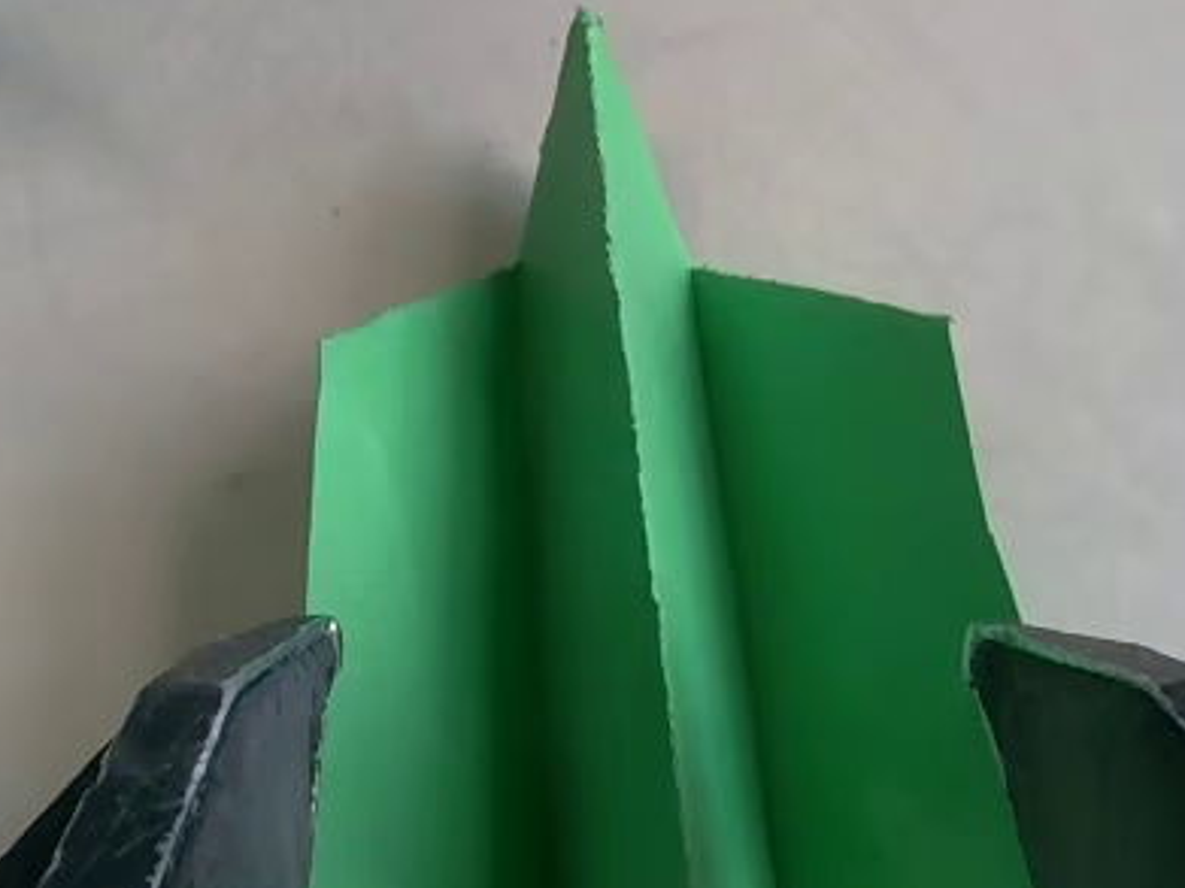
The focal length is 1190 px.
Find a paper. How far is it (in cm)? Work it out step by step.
Position in the image: (659, 565)
Edges: (313, 575), (979, 504)
Apparent size = sqrt((979 - 313)^2 + (575 - 504)^2) = 670 px
Real size ≈ 7.3 cm
Depth = focal length * real size / apparent size = 1190 * 7.3 / 670 = 13.0 cm
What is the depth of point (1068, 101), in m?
0.205
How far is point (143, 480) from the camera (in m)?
0.163
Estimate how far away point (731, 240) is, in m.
0.187
